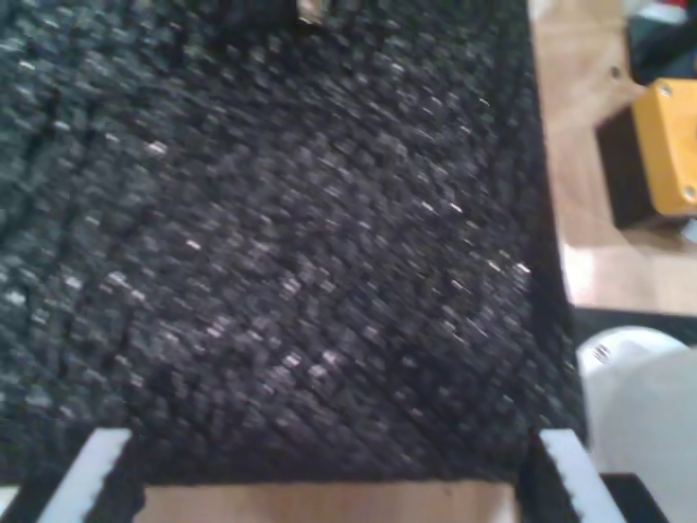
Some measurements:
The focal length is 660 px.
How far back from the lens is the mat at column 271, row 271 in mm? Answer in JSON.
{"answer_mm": 237}
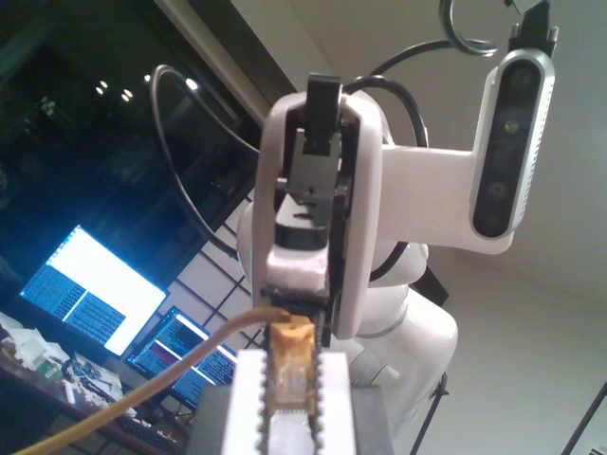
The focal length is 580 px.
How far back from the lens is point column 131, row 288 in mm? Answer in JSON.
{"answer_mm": 2398}
